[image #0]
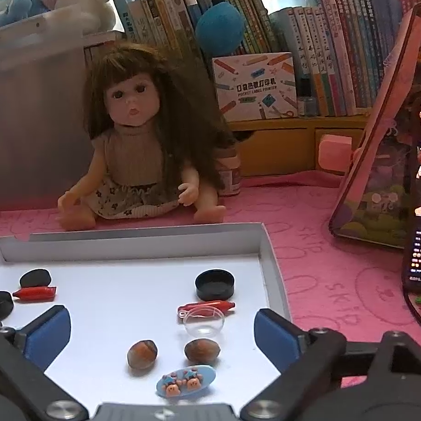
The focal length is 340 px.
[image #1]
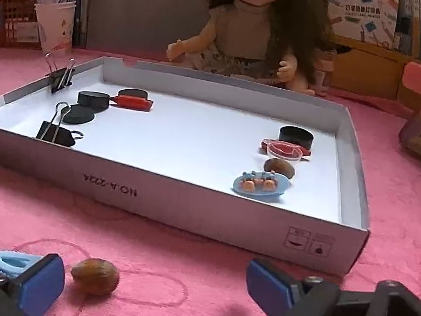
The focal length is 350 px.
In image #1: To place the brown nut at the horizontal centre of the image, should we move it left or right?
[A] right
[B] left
A

